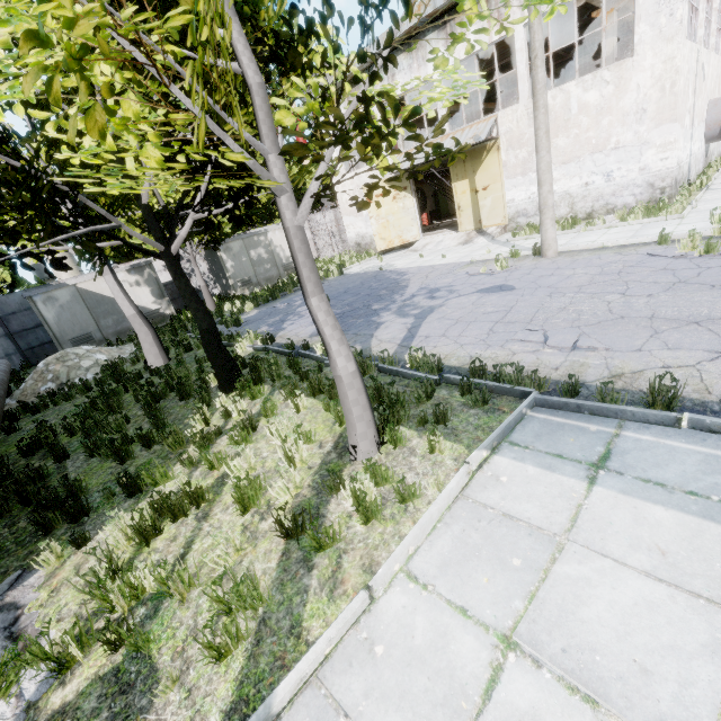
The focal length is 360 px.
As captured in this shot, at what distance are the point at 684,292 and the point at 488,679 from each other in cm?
766

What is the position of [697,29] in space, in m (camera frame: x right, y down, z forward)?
(13.68, -13.41, 14.62)

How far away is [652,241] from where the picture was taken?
10.3 meters

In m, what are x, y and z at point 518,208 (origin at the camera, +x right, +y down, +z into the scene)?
(7.82, -7.49, 17.81)

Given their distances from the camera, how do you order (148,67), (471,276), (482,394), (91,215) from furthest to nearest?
(91,215)
(471,276)
(482,394)
(148,67)

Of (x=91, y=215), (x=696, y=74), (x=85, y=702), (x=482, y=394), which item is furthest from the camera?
(x=91, y=215)

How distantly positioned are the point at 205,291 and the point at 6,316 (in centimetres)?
951

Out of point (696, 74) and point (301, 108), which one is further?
point (696, 74)

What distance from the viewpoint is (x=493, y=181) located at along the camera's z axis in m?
18.0

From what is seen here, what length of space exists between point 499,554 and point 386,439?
2035 millimetres

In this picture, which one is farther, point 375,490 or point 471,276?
point 471,276

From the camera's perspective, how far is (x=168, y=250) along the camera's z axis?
7160mm

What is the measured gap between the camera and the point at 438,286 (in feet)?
39.5

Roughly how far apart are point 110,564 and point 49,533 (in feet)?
6.50

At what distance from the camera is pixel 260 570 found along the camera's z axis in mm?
3551

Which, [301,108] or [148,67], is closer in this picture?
[148,67]

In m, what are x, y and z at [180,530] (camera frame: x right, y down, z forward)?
(-2.19, 2.07, 4.39)

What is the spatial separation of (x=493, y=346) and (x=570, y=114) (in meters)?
14.2

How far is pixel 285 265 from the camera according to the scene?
24422 millimetres

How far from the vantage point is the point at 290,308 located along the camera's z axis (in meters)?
15.4

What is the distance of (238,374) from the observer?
26.8 feet

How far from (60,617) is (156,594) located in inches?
40.6

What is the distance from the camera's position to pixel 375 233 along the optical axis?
22.0 m
